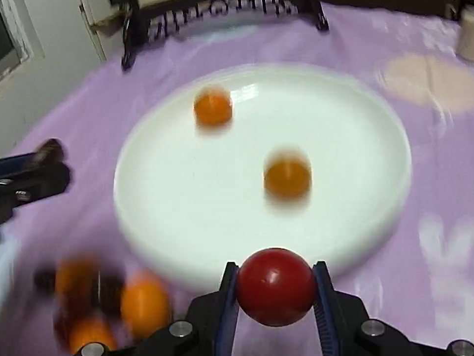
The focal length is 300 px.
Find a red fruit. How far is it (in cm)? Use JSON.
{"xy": [276, 286], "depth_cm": 10.2}
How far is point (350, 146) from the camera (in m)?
0.27
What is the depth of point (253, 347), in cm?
17.5
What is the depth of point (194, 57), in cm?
46.3
